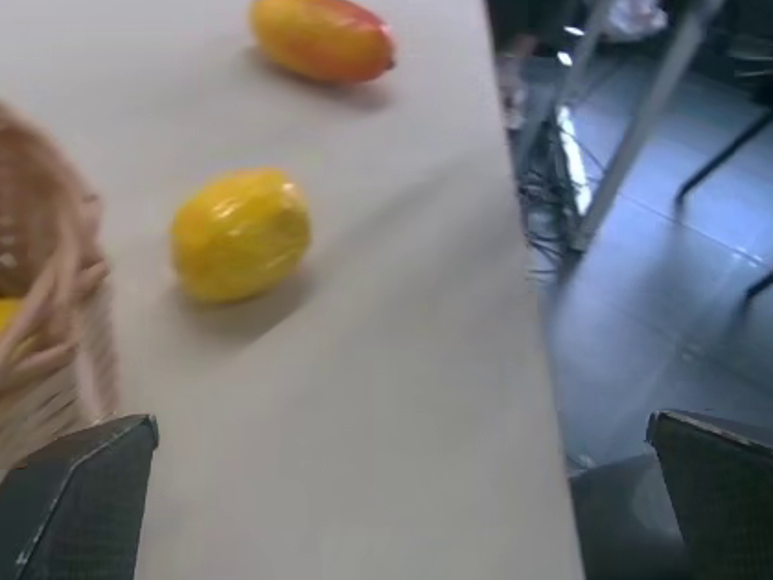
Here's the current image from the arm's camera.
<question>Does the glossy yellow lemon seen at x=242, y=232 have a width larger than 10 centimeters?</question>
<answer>No</answer>
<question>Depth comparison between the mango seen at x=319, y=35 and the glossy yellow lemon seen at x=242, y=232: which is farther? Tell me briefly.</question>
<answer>The mango is deeper.</answer>
